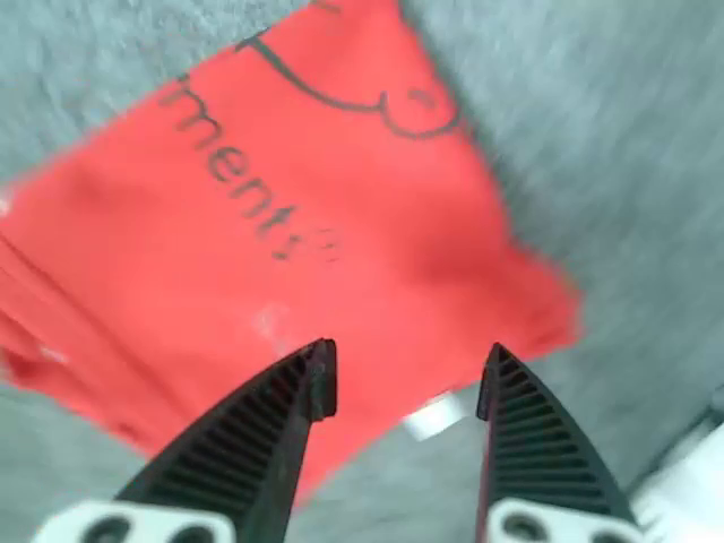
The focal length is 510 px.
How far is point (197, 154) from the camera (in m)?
0.196
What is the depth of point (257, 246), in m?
0.204
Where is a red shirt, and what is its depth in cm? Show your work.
Position in the image: (283, 171)
Endpoints: (62, 404), (475, 147)
Size in pixels = sqrt((475 - 62)**2 + (404 - 147)**2) = 486 px
Physical size ~ 20.1 cm
Distance = focal length * physical size / size in pixels = 510 * 20.1 / 486 = 21.1 cm
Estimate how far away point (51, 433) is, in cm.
22.2
